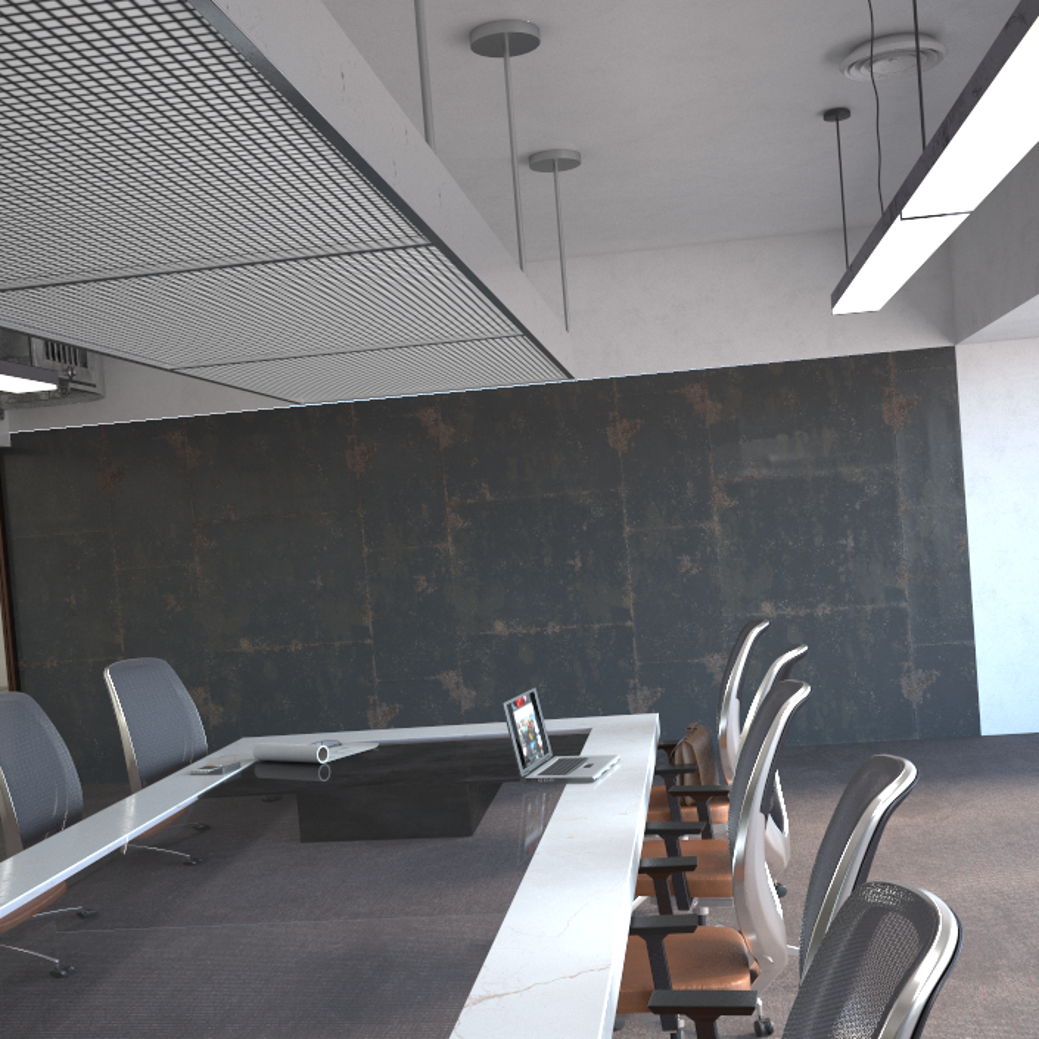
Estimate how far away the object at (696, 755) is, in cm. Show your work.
Opposite edges: (695, 722), (694, 785)
Physical size ≈ 25.6 cm
Apparent size = √((695 − 694)² + (785 − 722)²) = 63 px
Focal length ≈ 1310 px
Distance = focal length × physical size / apparent size = 1310 × 25.6 / 63 = 532.3 cm
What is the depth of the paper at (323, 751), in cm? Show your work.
Opposite edges: (253, 747), (376, 747)
Physical size ≈ 50.6 cm
Apparent size = 376 − 253 = 123 px
Distance = focal length × physical size / apparent size = 1310 × 50.6 / 123 = 538.9 cm
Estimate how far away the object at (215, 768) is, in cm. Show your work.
Opposite edges: (189, 772), (241, 766)
Physical size ≈ 20.8 cm
Apparent size = √((241 − 189)² + (772 − 766)²) = 52 px
Distance = focal length × physical size / apparent size = 1310 × 20.8 / 52 = 524.0 cm
